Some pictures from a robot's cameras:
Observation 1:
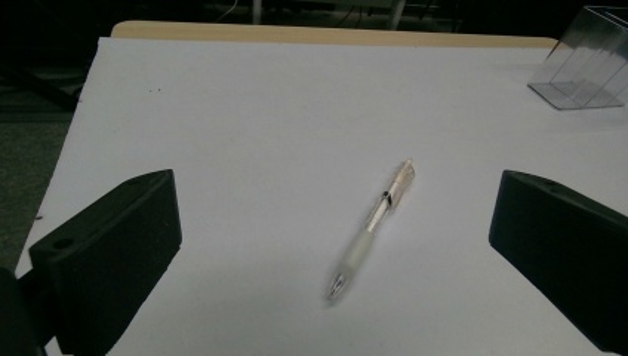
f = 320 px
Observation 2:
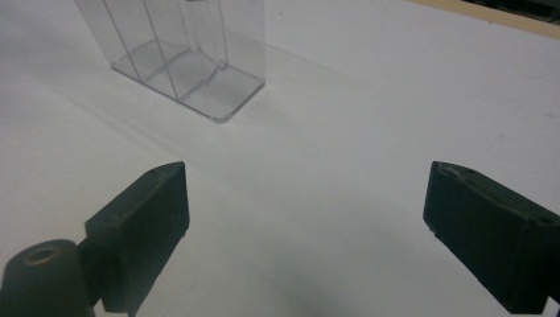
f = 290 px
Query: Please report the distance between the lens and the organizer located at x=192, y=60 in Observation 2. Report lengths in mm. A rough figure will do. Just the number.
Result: 177
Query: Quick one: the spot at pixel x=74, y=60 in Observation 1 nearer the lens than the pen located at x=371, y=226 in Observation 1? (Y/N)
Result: N
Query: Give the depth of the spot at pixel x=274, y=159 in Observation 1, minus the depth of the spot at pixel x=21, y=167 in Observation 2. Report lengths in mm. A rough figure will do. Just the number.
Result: 84
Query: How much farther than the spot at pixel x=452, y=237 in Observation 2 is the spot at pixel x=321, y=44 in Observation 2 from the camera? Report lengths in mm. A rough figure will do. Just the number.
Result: 196
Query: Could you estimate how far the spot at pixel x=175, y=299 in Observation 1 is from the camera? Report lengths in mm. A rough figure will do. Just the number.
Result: 183
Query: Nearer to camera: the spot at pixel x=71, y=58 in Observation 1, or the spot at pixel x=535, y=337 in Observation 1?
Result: spot at pixel x=535, y=337 in Observation 1
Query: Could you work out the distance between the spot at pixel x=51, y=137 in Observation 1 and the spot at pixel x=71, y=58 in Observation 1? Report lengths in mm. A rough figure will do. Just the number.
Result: 375
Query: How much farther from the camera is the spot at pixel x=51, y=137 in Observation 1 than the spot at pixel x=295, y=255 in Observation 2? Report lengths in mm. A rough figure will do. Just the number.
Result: 978
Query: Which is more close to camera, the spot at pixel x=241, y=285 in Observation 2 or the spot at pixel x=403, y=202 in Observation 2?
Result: spot at pixel x=241, y=285 in Observation 2
